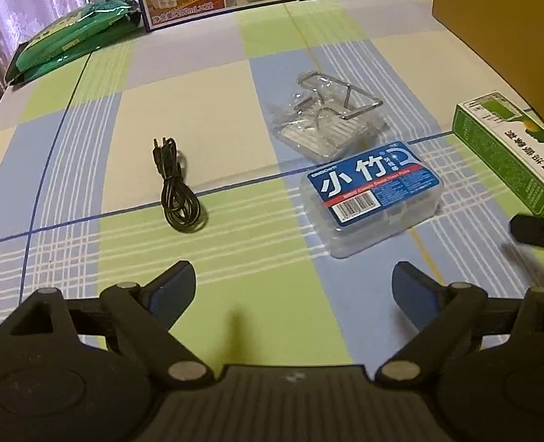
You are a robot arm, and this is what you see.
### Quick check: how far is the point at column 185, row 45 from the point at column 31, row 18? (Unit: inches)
46.3 inches

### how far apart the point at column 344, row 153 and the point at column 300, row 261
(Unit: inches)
3.8 inches

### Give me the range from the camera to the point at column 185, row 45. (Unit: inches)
15.7 inches

